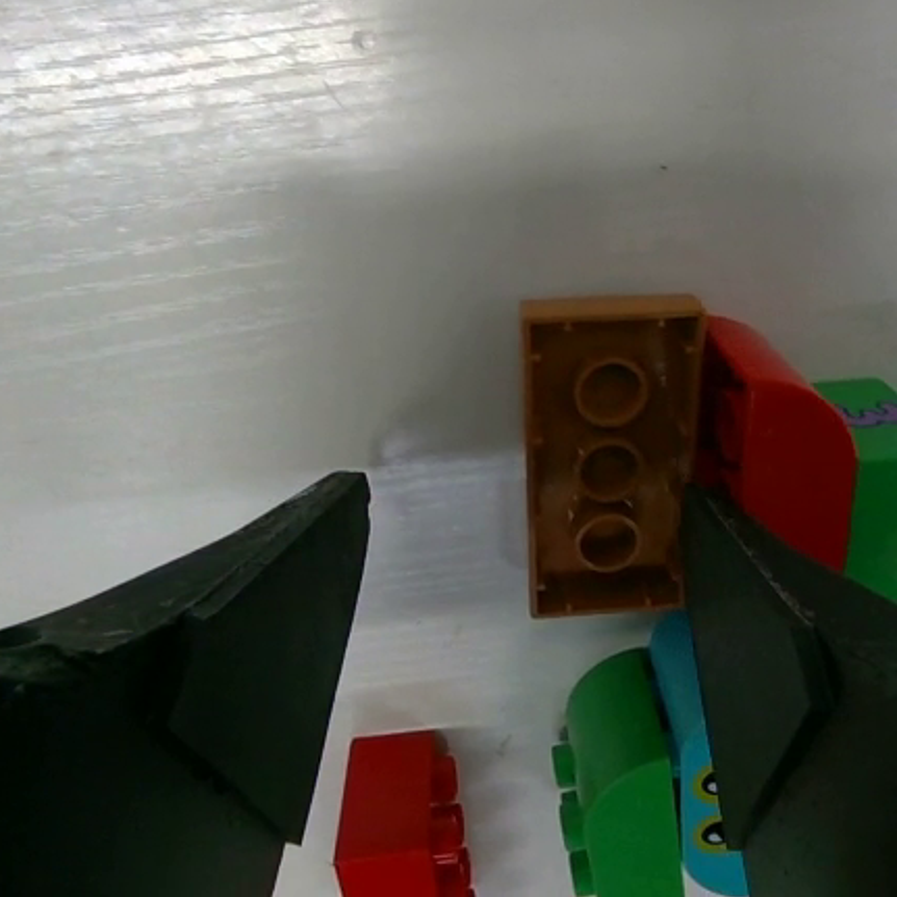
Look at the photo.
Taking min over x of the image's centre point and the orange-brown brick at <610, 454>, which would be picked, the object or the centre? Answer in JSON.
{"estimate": "the centre"}

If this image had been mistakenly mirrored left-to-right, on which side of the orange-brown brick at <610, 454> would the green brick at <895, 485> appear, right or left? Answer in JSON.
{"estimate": "left"}

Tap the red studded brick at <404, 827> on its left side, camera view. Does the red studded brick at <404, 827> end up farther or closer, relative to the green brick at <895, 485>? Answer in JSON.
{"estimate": "closer"}

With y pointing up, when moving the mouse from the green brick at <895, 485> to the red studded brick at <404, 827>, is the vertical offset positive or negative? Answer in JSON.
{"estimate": "negative"}

